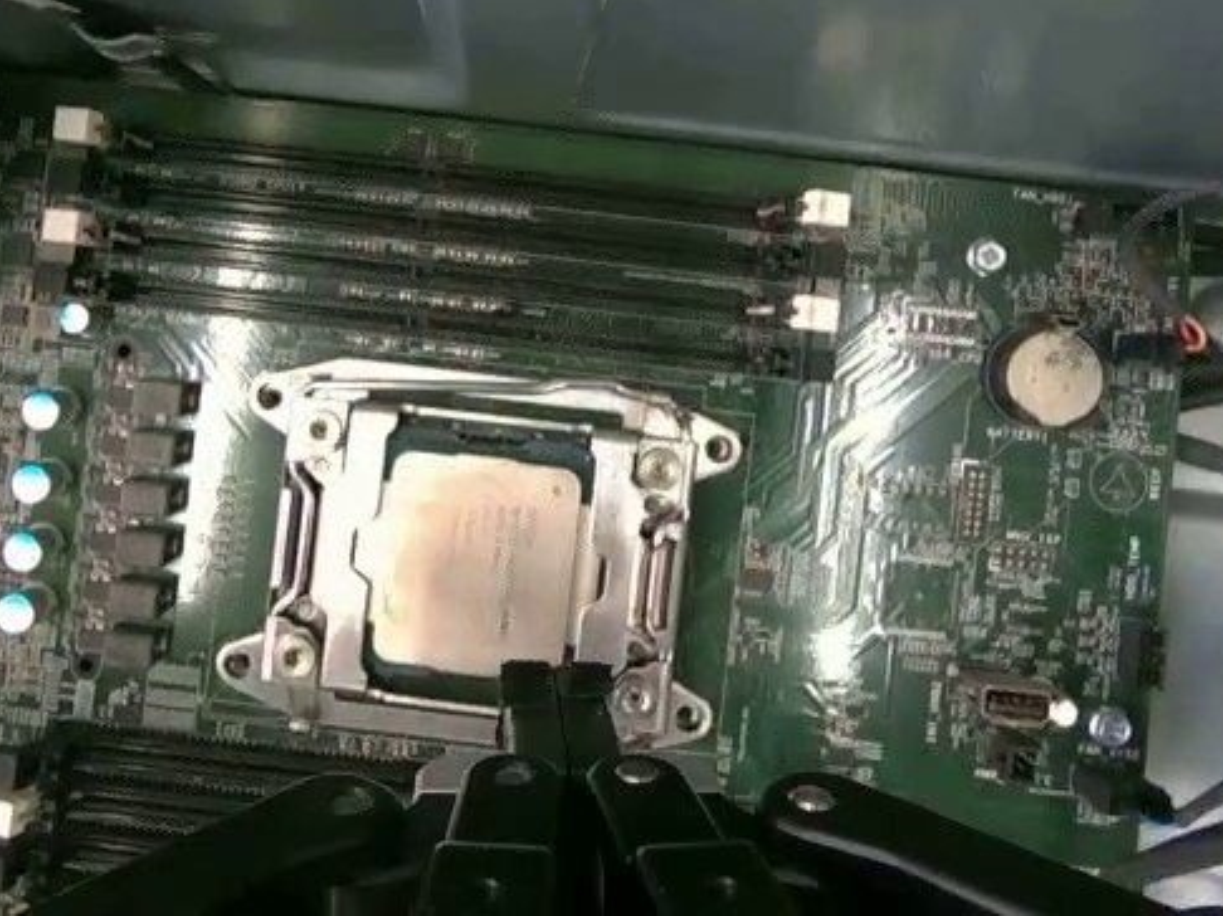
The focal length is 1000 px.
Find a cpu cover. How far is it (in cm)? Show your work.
Pixel: (476, 406)
Opposite edges: (274, 537), (682, 578)
Apparent size = sqrt((682 - 274)^2 + (578 - 537)^2) = 410 px
True size ≈ 8.3 cm
Distance = focal length * true size / apparent size = 1000 * 8.3 / 410 = 20.2 cm
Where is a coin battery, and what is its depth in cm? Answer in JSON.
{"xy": [1050, 373], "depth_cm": 20.3}
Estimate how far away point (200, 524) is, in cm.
20.7
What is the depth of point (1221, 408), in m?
0.223
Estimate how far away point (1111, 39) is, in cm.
13.3
